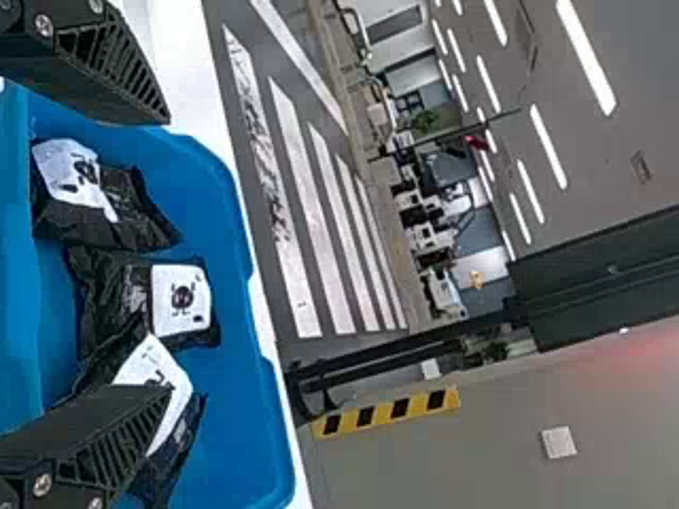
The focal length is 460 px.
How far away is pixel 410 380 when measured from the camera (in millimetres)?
5564

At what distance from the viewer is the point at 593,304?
154.2 centimetres

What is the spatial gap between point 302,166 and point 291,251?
4.001 ft

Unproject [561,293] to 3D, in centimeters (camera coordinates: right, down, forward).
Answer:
(73.0, 13.0, 151.5)

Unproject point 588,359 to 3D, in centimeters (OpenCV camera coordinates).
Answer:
(115.0, 48.6, 211.9)

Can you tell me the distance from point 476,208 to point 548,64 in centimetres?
467.1

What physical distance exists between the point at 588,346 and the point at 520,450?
0.592m

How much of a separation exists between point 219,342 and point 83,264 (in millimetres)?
140

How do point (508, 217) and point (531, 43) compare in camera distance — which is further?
point (508, 217)

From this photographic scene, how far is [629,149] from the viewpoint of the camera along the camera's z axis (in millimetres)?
4066

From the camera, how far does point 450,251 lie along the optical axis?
985.7 cm

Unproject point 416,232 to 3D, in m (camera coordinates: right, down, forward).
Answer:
(1.643, -0.473, 9.816)

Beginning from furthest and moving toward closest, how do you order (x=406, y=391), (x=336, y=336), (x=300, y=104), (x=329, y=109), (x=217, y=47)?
(x=329, y=109) > (x=300, y=104) > (x=336, y=336) > (x=217, y=47) > (x=406, y=391)

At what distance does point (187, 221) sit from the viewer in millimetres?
453

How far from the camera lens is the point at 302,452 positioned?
2.282 m

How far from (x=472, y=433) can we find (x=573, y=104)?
13.807ft

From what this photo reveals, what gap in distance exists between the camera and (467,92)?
7.946 metres

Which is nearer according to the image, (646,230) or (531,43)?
(646,230)

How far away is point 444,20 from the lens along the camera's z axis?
7.874 meters

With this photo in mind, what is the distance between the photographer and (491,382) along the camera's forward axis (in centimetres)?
223.7

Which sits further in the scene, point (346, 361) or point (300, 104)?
point (300, 104)

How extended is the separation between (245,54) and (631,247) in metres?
2.977

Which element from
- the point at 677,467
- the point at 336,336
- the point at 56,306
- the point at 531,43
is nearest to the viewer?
the point at 56,306
